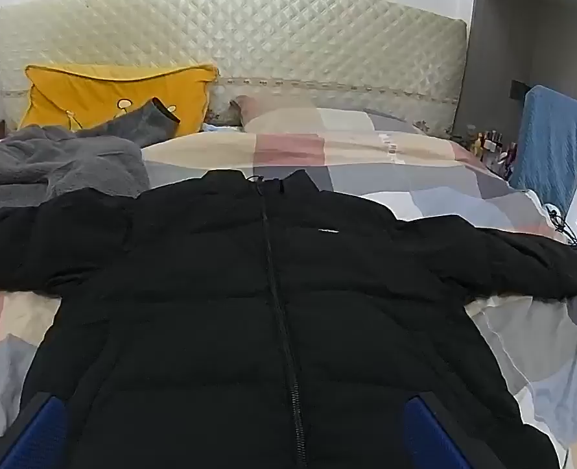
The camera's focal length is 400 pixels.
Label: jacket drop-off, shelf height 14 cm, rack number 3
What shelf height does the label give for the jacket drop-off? 14 cm
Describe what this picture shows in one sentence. A black puffer jacket lies spread out on a bed with patterned bedding, with a grey fleecy item, a yellow pillow and a cream quilted headboard behind it.
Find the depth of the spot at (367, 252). 59.5 cm
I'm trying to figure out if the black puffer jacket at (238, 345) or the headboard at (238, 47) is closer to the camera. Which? The black puffer jacket
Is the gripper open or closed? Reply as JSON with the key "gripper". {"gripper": "open"}
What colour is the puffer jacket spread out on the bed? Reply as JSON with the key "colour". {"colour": "black"}
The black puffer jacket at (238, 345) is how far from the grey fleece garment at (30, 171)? 62.8 cm
